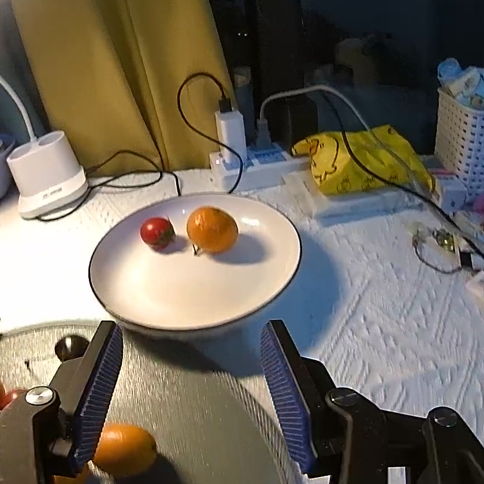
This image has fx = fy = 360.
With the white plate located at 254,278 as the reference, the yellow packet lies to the right in the picture.
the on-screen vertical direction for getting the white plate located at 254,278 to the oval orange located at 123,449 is down
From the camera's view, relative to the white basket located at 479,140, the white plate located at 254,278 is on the left.
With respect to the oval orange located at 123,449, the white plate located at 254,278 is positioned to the right in the frame.
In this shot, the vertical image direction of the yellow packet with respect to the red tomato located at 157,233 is up.
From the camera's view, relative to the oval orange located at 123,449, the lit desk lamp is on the left.
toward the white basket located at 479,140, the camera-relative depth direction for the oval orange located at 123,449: farther
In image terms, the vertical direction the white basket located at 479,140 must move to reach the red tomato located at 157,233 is down.
